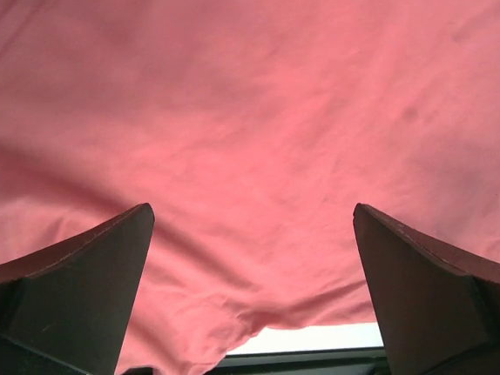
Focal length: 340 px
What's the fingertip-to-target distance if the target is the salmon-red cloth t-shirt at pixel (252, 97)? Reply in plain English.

It measures 0.079 m.

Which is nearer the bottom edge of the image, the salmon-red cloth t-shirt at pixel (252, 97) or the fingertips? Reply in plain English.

The fingertips are closer to the bottom edge than the salmon-red cloth t-shirt at pixel (252, 97).

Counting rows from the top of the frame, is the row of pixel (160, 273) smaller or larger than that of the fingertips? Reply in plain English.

The row number is larger for pixel (160, 273).

